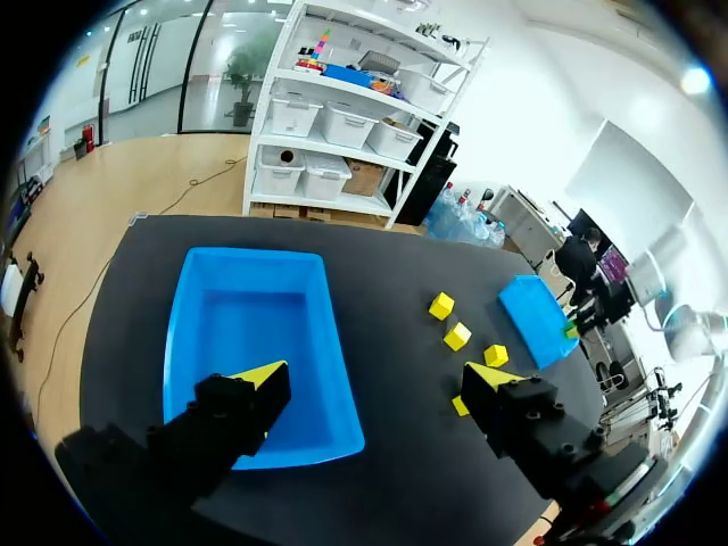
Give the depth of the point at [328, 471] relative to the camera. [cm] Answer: 18.8 cm.
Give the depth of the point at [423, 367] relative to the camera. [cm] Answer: 32.6 cm.
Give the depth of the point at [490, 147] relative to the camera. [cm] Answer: 213.2 cm.
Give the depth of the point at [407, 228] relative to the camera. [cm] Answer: 209.5 cm.
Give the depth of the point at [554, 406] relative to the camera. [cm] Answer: 5.9 cm.
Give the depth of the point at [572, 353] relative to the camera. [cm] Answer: 54.6 cm.
